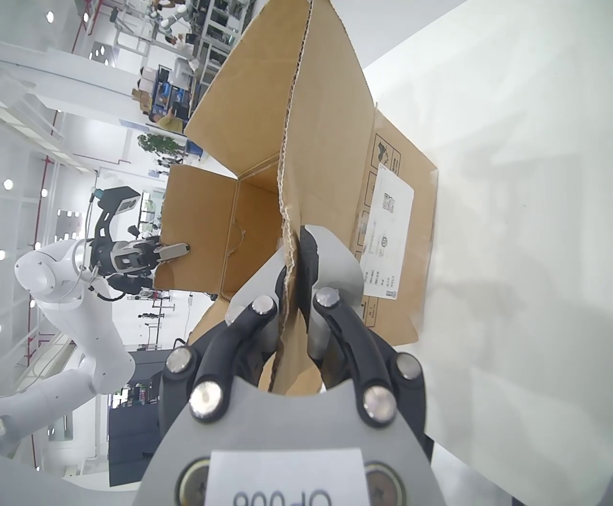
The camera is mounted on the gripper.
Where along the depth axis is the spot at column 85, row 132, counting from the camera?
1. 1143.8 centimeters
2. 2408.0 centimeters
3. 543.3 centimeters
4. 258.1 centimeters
3
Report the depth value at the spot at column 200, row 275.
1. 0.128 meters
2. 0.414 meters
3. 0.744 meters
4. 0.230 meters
2
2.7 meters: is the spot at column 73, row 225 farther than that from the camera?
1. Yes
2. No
1
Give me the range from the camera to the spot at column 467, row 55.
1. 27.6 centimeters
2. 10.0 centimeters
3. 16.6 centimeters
1
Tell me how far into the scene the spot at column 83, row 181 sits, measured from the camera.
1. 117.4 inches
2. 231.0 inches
2
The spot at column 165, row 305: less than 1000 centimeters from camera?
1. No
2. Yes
2
